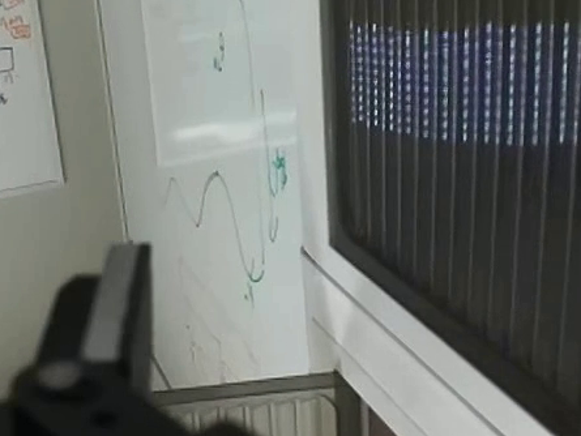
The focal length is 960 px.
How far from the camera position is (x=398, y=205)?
1.148ft

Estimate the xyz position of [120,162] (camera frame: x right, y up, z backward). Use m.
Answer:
(-0.484, 0.159, -2.697)

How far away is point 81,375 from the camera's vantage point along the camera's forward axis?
0.372 feet

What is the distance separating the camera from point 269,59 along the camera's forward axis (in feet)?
4.527

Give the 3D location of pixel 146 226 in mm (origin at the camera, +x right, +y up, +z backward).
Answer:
(-385, -22, -2543)

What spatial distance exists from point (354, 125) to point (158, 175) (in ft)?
6.325

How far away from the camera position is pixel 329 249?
1.343 feet

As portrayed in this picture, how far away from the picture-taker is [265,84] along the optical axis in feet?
4.649

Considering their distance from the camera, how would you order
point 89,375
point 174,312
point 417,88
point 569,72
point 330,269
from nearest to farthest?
1. point 89,375
2. point 569,72
3. point 417,88
4. point 330,269
5. point 174,312

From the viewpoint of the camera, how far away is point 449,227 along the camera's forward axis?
320mm

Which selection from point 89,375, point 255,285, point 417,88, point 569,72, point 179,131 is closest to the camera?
point 89,375

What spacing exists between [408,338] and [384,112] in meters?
0.083

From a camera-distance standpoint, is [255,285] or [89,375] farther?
[255,285]

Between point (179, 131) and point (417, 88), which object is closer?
point (417, 88)

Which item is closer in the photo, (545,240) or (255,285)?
(545,240)

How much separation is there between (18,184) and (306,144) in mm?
2378

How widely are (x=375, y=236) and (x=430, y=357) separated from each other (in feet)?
0.180

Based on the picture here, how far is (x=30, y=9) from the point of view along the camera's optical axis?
252.4cm

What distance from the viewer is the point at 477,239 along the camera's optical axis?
1.009ft

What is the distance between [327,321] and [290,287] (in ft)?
3.460

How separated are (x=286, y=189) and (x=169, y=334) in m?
1.135

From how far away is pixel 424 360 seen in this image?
34.5 cm

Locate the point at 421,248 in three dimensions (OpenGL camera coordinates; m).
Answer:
(0.045, -0.010, -0.340)
